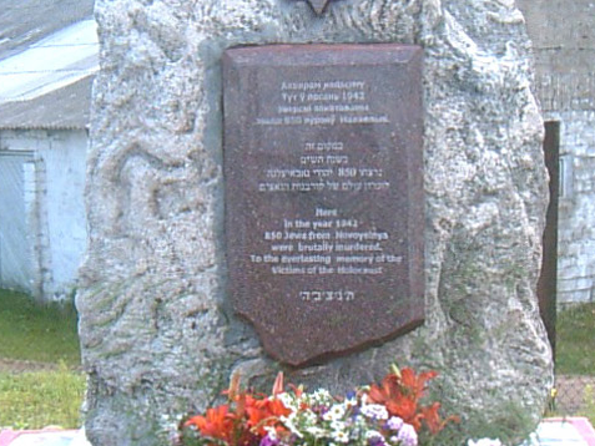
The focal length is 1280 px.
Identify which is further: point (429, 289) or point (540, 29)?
point (540, 29)

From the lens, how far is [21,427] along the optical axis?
7537 millimetres

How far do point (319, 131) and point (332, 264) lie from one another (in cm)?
53

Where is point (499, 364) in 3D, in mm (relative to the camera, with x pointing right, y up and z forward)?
(845, -592, 5339)

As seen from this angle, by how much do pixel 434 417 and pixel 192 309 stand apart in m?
1.10

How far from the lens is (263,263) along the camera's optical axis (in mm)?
5078

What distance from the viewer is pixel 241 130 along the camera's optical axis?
507 centimetres

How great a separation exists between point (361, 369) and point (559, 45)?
8946 millimetres

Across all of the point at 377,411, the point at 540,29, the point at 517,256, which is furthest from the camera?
the point at 540,29

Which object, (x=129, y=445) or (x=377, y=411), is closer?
(x=377, y=411)

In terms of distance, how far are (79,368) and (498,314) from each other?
6864mm

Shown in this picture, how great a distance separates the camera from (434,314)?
5222mm

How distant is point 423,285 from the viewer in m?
5.10

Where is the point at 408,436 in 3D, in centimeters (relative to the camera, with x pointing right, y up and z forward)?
(39, -75, 446)

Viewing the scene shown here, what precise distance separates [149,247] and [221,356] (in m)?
0.54

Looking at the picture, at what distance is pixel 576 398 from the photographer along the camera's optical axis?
10031 mm

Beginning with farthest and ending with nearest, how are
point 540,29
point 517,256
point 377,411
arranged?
point 540,29 > point 517,256 > point 377,411

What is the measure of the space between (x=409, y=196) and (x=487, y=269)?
1.68 ft

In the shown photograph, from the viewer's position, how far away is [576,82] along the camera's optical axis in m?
13.6

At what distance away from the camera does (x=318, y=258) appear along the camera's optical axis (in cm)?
506

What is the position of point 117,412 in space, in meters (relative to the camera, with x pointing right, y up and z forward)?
(-0.76, -0.81, 5.44)

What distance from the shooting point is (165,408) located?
17.3 feet
